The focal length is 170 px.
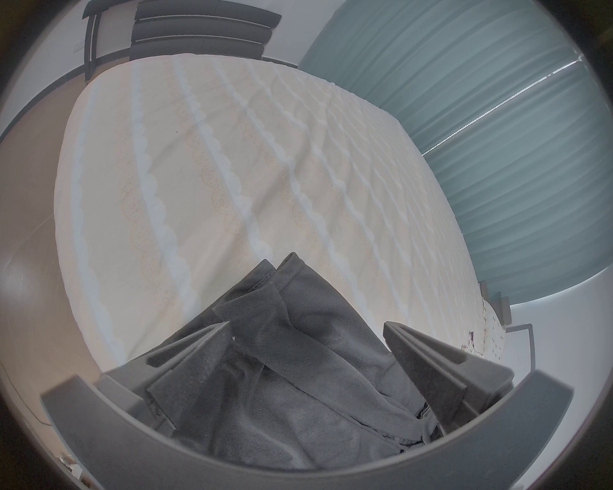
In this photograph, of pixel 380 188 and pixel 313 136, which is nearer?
pixel 313 136

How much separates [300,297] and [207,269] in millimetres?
84

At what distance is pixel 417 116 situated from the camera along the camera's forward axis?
37.35 inches

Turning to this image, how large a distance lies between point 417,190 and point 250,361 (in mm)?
609

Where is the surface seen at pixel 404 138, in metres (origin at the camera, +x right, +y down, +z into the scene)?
(0.533, -0.572, 0.713)

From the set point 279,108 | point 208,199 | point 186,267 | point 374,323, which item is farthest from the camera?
point 279,108

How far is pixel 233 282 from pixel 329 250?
11.1 centimetres

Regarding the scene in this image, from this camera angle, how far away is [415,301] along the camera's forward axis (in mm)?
266

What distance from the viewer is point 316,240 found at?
0.619 feet

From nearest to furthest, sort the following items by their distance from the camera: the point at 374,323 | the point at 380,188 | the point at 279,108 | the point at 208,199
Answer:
1. the point at 208,199
2. the point at 374,323
3. the point at 279,108
4. the point at 380,188

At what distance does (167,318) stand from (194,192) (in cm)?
10.9

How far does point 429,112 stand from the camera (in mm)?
871

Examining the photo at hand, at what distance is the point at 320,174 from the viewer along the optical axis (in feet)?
0.745

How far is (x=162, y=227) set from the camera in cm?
10.9

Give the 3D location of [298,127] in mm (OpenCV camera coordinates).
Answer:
(-11, -195, 239)

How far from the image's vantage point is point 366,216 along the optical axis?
25.2 centimetres

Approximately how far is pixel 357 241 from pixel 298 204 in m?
0.097

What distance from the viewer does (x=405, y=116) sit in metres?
1.009

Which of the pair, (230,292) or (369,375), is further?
(369,375)

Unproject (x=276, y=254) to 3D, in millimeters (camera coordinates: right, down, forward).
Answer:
(-28, 9, 159)

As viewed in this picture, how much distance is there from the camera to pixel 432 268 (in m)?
0.350

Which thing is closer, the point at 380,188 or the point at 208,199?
the point at 208,199

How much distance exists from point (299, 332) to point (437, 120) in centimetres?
162.4
